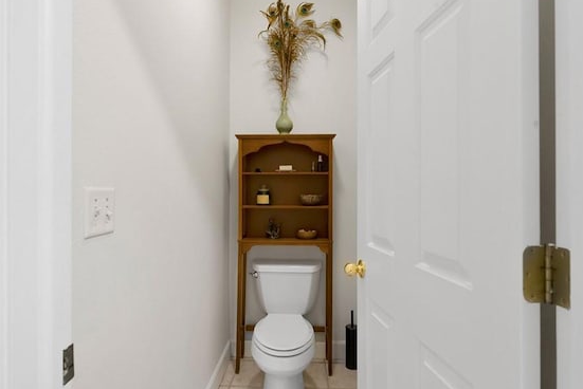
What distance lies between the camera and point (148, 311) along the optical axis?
1098 mm

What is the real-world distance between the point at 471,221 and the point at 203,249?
1.38m

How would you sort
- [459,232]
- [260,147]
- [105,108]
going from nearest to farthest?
[459,232]
[105,108]
[260,147]

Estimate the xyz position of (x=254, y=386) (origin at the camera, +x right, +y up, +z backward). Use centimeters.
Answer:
(-23, -117, -205)

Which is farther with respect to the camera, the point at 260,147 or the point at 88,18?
the point at 260,147

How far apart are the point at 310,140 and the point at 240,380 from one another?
5.22 ft

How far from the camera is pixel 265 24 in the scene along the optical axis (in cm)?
243

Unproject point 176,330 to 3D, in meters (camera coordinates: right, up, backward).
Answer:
(-0.46, -0.54, -1.34)

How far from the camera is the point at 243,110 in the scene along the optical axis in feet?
8.01

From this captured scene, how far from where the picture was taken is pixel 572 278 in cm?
48

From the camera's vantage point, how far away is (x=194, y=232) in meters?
1.59

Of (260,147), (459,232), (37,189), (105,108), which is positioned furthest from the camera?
(260,147)

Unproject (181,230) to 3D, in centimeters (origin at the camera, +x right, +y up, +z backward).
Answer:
(-46, -15, -141)

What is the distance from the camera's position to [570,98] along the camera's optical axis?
19.1 inches

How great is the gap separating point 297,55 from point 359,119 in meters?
1.39

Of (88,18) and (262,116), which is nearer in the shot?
(88,18)

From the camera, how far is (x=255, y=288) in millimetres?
2360

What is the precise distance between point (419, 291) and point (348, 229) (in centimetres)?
158

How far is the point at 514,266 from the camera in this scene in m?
0.54

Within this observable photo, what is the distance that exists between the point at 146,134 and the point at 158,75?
0.24 meters

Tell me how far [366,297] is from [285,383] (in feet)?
2.86

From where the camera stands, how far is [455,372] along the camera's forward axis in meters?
0.70
